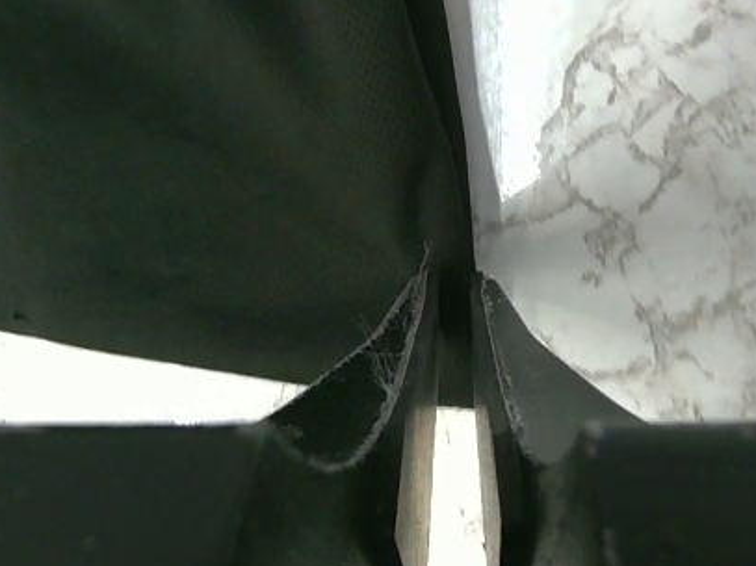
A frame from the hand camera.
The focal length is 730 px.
The off-center distance of the black cloth seen at (x=166, y=127) from the gripper centerline is 0.06 m left.
